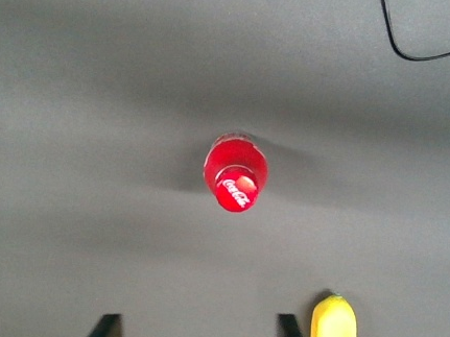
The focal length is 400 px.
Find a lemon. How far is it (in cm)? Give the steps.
Pixel: (334, 329)
Edge pixels: (311, 328), (357, 331)
Apparent span = √((357 − 311)² + (331 − 328)²) = 46 px
Real span ≈ 4.8 cm
Distance = focal length × real span / apparent span = 400 × 4.8 / 46 = 41.7 cm
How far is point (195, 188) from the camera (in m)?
0.434
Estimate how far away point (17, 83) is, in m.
0.416
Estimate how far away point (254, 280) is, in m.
0.455
